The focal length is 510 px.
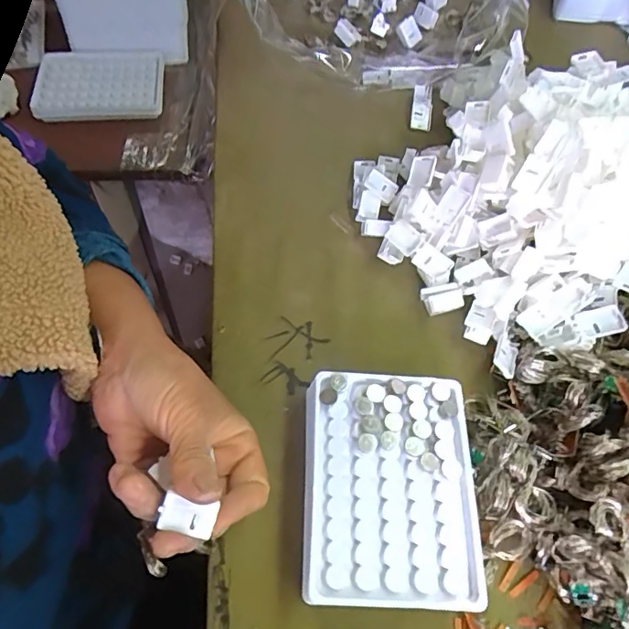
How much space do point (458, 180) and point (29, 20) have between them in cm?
56.4

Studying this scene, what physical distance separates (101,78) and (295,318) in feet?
1.237

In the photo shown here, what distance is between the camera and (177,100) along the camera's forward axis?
56.5cm

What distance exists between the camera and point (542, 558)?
303mm

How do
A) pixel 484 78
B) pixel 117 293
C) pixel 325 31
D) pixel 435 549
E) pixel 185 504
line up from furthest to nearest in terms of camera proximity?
pixel 325 31
pixel 484 78
pixel 117 293
pixel 435 549
pixel 185 504

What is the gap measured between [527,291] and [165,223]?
979 mm

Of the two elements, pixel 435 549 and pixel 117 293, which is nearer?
pixel 435 549

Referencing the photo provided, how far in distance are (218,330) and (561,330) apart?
0.798ft

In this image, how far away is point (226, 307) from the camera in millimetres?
387

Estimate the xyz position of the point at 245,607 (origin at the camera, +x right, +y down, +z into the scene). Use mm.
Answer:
(-39, 165, 291)

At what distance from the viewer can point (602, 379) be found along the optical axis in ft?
1.133

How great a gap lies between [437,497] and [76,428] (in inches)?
9.41

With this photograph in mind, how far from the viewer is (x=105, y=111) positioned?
53.5 centimetres

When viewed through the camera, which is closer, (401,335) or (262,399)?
(262,399)

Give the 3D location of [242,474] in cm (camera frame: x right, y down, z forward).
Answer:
(-4.1, 9.0, 29.1)

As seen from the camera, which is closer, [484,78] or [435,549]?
[435,549]

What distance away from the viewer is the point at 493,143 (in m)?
0.380

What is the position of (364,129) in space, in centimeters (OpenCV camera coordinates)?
(4.9, -18.1, 50.1)

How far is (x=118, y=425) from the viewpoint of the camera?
0.296 metres

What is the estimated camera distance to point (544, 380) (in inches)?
13.89

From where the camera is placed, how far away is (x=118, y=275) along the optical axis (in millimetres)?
349

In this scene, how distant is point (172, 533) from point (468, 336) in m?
0.236

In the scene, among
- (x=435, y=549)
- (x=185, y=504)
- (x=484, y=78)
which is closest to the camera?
(x=185, y=504)
